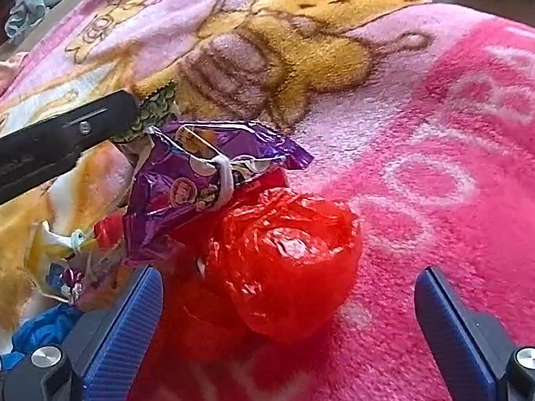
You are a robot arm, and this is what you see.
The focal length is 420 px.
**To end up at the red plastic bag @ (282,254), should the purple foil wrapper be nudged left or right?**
right

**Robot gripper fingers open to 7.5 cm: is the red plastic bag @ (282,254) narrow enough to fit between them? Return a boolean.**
true

